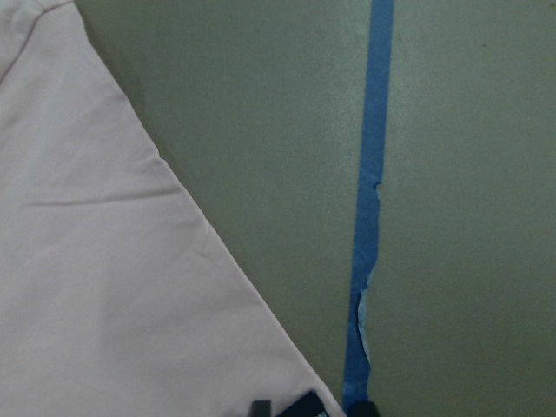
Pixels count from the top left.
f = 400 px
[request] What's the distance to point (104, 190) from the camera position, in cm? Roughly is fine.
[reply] 17 cm
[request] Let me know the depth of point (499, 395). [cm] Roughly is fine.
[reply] 15 cm
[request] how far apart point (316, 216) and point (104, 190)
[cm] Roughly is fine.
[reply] 9 cm
